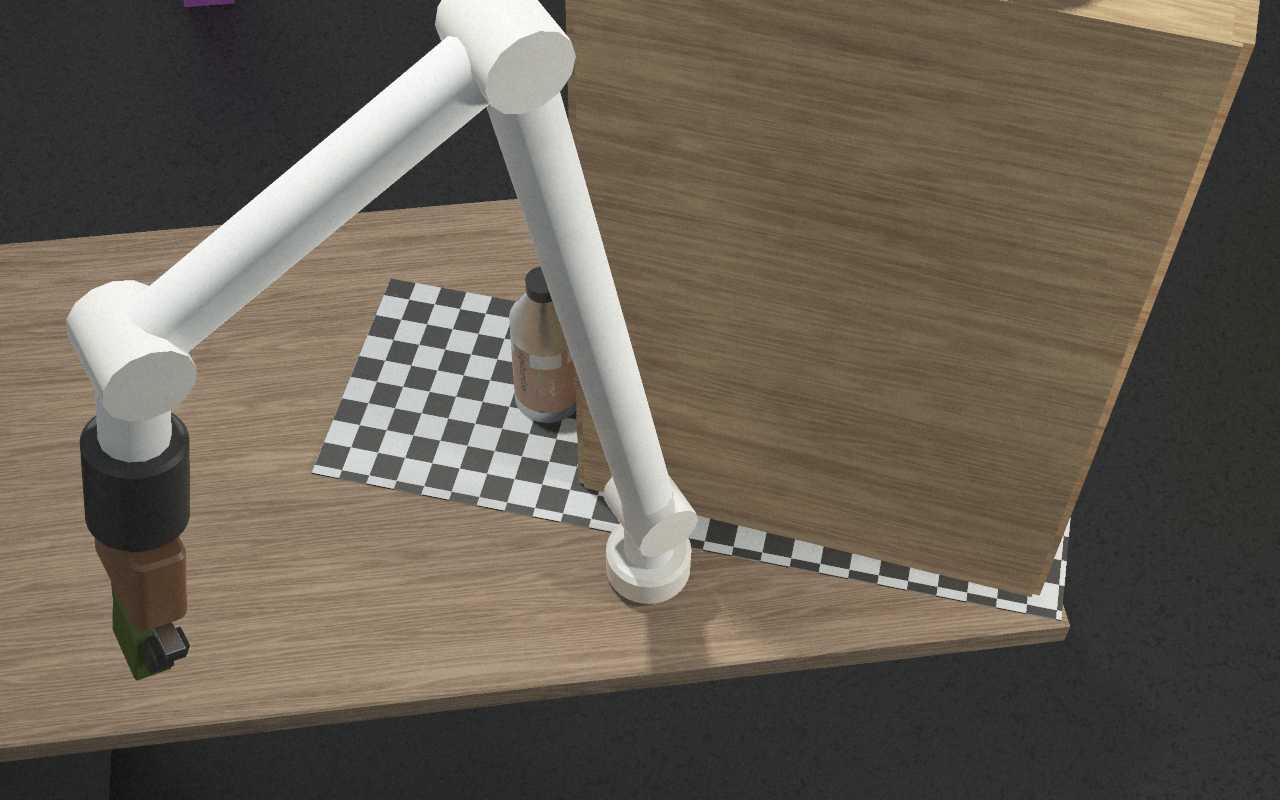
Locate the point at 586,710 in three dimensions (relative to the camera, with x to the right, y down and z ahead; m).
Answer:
(-0.073, 0.423, 2.372)

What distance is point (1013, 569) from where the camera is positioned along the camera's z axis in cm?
145.2

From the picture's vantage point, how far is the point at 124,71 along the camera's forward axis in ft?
10.20

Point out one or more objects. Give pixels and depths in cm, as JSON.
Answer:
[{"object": "bottle", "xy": [540, 355], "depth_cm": 150.0}]

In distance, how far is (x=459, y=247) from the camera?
1.71 metres

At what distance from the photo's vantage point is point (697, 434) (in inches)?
56.15

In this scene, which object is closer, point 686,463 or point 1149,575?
point 686,463

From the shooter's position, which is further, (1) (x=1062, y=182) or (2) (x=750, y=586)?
(2) (x=750, y=586)

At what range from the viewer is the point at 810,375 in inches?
52.14

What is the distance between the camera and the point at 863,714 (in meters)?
2.37

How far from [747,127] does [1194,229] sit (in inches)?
77.76

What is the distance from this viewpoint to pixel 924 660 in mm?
2425

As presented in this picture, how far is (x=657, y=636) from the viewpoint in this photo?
1.45m

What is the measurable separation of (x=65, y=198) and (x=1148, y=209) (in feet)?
7.36

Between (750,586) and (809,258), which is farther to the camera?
(750,586)

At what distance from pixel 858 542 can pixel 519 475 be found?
0.998ft

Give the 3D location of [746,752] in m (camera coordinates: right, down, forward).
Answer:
(0.143, 0.473, 2.338)

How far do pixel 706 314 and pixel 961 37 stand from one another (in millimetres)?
339
